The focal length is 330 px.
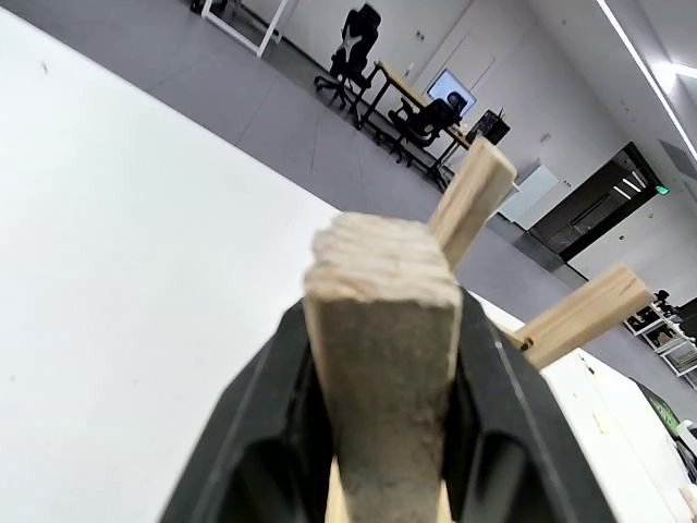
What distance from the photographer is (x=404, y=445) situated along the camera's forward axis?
0.213 ft

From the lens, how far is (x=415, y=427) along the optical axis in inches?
2.46

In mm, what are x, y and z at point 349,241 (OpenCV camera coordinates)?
(-2, -8, 66)

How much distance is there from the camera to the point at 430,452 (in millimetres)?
65

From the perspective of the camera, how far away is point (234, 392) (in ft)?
0.185

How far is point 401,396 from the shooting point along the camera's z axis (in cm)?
6.0

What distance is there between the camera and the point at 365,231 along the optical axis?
0.228 ft

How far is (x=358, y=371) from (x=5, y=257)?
0.957ft

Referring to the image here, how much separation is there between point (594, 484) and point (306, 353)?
4.8cm

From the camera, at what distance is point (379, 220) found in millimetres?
76

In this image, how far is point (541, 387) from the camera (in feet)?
0.183

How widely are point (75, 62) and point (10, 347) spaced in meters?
0.397

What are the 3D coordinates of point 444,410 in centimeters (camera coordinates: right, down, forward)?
(1.6, 2.4, 6.0)

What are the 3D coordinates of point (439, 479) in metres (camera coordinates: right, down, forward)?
(0.017, 0.042, 0.069)

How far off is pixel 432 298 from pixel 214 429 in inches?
1.66

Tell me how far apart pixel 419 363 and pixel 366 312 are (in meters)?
0.013

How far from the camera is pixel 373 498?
7.4cm
